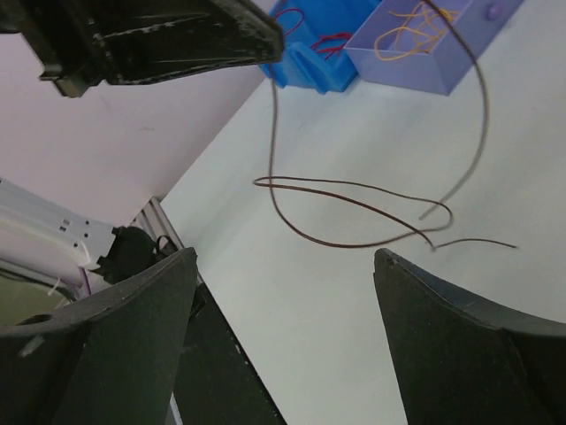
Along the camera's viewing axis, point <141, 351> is 9.3 centimeters out.
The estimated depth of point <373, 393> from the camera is 33.1 centimeters.
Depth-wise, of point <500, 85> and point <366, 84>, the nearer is point <500, 85>.
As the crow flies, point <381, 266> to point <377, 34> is 53.1 centimeters.
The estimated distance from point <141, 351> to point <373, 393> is 30.0 centimeters.
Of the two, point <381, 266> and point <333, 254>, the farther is point <333, 254>.
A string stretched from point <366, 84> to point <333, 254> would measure 30.8 centimeters.
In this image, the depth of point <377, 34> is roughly 55.4 centimeters.
